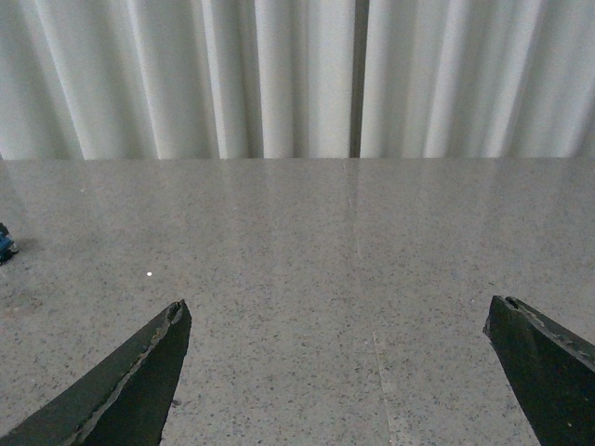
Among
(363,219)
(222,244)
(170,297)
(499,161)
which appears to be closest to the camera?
(170,297)

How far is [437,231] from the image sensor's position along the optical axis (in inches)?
17.46

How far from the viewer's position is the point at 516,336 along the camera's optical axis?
88 millimetres

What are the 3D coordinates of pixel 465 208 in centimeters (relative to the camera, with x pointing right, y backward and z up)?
(22.4, -49.4, 2.5)

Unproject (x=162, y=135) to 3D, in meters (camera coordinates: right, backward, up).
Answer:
(-0.245, -0.665, 0.167)

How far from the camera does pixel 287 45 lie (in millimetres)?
605

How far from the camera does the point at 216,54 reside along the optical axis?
59.6cm

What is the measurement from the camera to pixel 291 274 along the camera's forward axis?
14.79 inches

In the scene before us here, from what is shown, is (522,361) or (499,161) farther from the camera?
(499,161)

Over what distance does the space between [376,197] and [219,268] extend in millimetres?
254

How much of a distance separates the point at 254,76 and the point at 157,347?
0.627 meters

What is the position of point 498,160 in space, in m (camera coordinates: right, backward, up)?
(0.355, -0.650, 0.119)

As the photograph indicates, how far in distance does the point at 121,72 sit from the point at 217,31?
0.646 feet

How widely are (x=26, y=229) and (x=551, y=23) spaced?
822 mm

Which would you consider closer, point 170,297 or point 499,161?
point 170,297

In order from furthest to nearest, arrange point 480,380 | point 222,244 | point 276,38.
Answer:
point 276,38 > point 222,244 > point 480,380

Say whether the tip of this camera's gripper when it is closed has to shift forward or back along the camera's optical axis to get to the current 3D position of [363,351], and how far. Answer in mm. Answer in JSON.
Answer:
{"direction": "forward", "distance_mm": 190}

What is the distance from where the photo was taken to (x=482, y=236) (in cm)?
43.5

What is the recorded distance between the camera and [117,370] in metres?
0.071

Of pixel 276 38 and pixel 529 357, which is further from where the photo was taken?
pixel 276 38

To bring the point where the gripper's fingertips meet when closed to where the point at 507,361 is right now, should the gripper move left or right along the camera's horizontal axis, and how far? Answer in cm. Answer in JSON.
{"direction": "right", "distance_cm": 4.5}

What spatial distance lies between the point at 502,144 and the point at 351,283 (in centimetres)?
48.6

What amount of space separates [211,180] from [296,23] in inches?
11.43

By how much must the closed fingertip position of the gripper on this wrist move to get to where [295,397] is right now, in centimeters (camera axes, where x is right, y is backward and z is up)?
(-1.0, -15.6, -9.6)

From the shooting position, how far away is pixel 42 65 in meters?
0.631

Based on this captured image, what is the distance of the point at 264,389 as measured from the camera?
26.2 centimetres

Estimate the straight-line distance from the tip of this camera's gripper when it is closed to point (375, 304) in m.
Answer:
0.249
